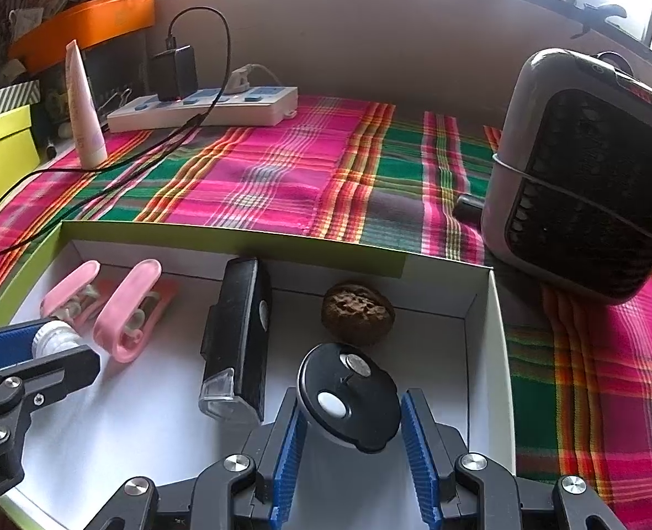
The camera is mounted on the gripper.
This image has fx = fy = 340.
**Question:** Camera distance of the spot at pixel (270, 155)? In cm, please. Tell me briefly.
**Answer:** Approximately 27.8 cm.

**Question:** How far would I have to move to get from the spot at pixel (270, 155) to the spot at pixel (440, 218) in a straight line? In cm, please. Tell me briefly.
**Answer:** 15.3 cm or so.

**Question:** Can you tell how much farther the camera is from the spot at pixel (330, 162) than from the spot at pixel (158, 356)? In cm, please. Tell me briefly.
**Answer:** That's about 13.2 cm.

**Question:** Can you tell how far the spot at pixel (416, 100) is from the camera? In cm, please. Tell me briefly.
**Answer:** It's roughly 44.3 cm from the lens.

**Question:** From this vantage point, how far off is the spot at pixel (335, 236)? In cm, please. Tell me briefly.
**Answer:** That's 20.0 cm.

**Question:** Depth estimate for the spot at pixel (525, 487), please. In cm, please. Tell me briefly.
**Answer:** It's 6.0 cm away.

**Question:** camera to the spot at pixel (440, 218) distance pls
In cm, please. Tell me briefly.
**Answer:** Somewhere near 20.9 cm.

